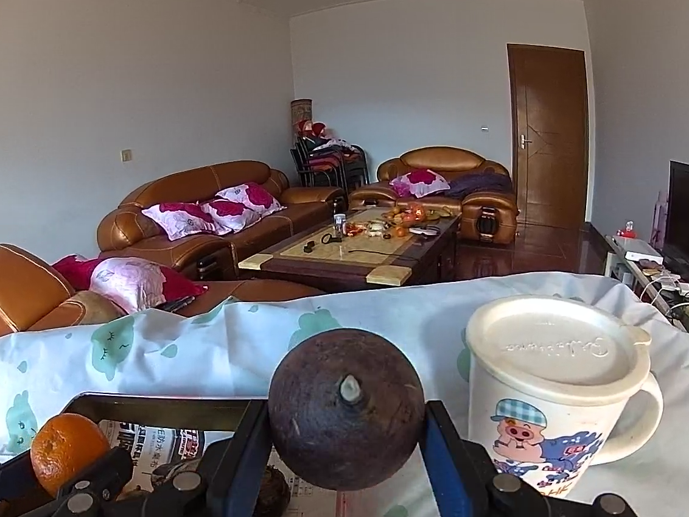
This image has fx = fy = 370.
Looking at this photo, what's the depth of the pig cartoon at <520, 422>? The pig cartoon at <520, 422> sits about 14.7cm away.
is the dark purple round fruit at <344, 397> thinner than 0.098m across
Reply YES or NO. YES.
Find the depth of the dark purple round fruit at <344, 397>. About 9.5cm from the camera.
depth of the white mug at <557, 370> Maybe 14.9cm.
